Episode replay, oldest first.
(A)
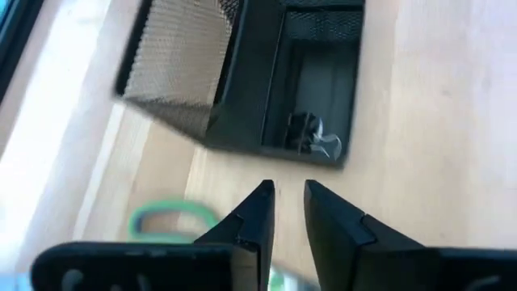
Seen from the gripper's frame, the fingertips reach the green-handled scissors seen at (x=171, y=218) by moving 7.9 centimeters left, 6.4 centimeters down and 7.4 centimeters forward.
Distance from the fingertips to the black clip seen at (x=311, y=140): 8.9 centimeters.
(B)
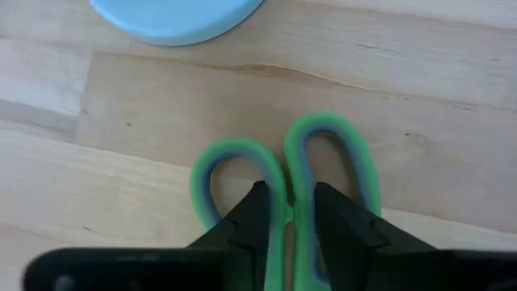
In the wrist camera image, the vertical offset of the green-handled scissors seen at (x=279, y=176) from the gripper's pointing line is 0.8 centimeters up.
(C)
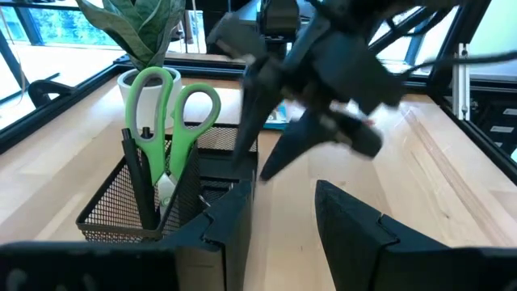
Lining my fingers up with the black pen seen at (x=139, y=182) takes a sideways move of 10.5 centimeters left.
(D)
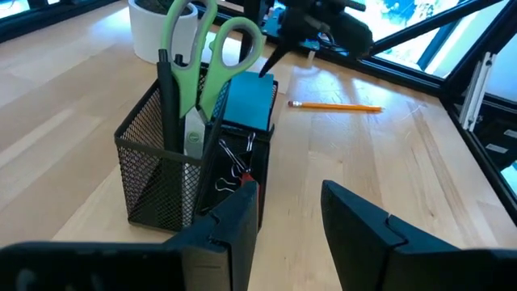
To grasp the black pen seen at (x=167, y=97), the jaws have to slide left.
